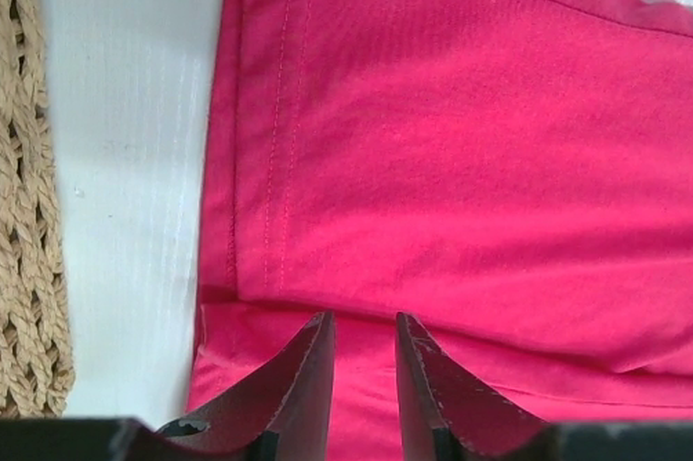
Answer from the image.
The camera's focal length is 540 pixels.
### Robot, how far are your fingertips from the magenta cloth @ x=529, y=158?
0.093 m in a straight line.

